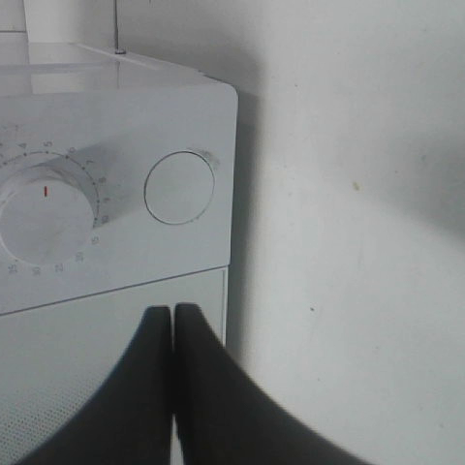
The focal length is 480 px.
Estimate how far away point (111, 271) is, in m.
0.224
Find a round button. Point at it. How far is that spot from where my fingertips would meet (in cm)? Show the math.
Where the fingertips would meet: at (163, 340), depth ≈ 12.0 cm
Round button: at (181, 187), depth ≈ 22.1 cm
Forward = object depth - fingertip depth = 22.1 - 12.0 = 10.1 cm
Right of the fingertips ≈ 0.8 cm
Down from the fingertips ≈ -4.4 cm
Total distance = sqrt(forward^2 + right^2 + down^2) = sqrt(10.1^2 + 0.8^2 + (-4.4)^2) = 11.0 cm
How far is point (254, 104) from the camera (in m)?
0.236
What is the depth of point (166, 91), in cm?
20.5
